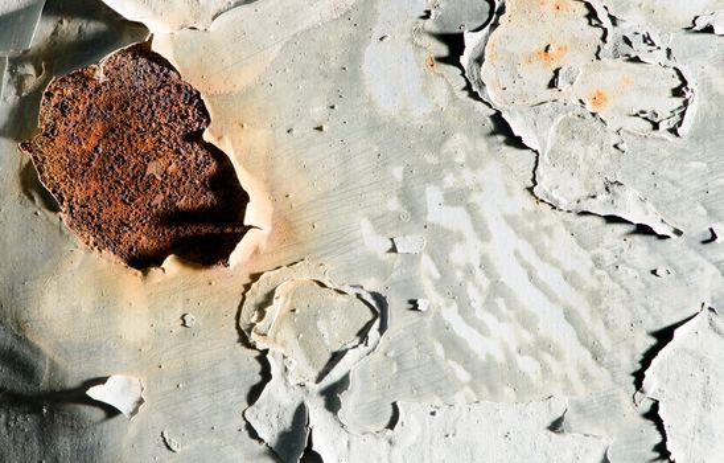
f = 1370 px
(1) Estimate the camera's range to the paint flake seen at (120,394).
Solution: 33.9 cm
